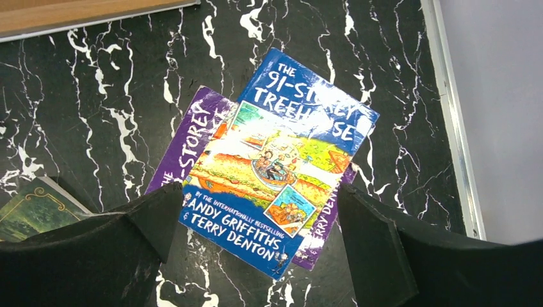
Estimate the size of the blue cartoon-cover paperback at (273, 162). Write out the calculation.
Real size ≈ 19.5 cm
Opposite edges: (222, 246), (324, 80)
Apparent size = √((324 - 222)² + (246 - 80)²) = 195 px
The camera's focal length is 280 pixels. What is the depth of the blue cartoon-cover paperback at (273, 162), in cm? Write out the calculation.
Distance = focal length · real size / apparent size = 280 · 19.5 / 195 = 28.0 cm
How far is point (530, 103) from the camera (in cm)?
32.2
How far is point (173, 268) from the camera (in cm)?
30.2
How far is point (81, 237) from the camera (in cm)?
7.4
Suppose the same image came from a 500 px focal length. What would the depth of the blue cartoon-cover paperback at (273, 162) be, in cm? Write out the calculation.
Distance = focal length · real size / apparent size = 500 · 19.5 / 195 = 50.0 cm
